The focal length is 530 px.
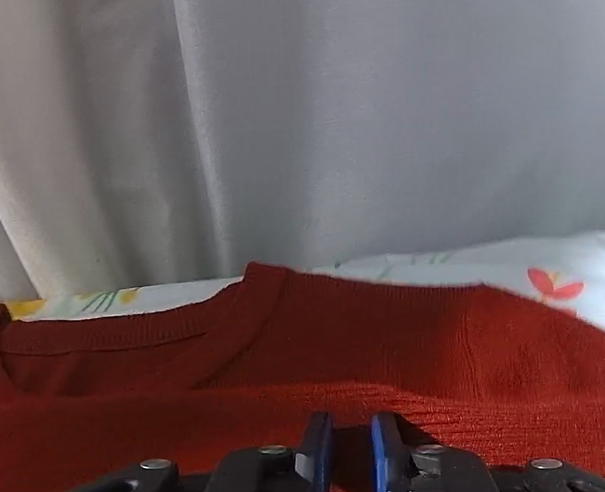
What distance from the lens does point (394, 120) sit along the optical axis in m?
0.33

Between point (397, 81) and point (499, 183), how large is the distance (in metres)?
0.10

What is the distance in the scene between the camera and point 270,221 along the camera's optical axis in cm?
37.7

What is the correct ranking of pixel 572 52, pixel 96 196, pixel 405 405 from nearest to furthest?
pixel 405 405 < pixel 572 52 < pixel 96 196

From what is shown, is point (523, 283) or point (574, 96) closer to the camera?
point (523, 283)

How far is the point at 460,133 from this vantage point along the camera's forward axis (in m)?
0.33

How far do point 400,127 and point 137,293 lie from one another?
19.3 centimetres

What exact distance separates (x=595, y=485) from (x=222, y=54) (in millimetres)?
314

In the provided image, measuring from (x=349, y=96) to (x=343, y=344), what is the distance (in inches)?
7.05

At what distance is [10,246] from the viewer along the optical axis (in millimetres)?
388

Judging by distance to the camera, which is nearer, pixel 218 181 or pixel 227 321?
pixel 227 321

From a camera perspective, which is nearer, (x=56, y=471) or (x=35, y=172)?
(x=56, y=471)

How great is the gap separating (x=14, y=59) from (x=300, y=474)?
0.31 metres

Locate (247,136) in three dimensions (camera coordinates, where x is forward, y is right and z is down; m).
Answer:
(0.348, -0.037, -0.073)

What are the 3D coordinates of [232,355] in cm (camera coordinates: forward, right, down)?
(21.7, -2.9, 4.5)

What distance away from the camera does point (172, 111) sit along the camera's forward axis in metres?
0.34

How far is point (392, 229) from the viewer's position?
1.215ft

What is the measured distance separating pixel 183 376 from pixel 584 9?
30.7 centimetres

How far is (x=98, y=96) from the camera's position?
0.31 meters

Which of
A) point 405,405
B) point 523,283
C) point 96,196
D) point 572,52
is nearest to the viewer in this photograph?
point 405,405

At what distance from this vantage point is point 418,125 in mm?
333

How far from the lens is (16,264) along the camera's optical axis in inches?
15.22

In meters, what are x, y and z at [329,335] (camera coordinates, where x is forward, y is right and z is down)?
(0.216, 0.011, 0.037)
